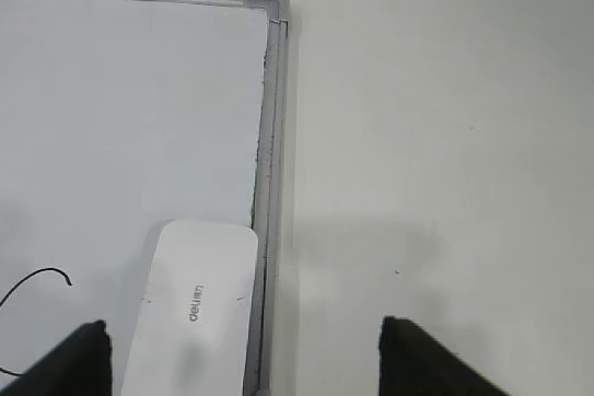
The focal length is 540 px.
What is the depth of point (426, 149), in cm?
43.0
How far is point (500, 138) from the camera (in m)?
0.44
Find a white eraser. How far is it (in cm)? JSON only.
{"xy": [184, 377], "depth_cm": 27.5}
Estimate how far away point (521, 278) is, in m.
0.36
